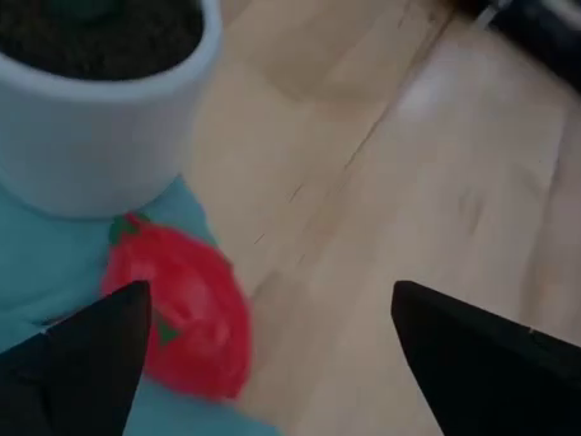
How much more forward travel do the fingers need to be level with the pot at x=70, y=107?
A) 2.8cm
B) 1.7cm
A) 2.8cm
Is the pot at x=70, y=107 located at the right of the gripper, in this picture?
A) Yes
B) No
B) No
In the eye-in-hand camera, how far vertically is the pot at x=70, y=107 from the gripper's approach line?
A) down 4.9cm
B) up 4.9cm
B) up 4.9cm
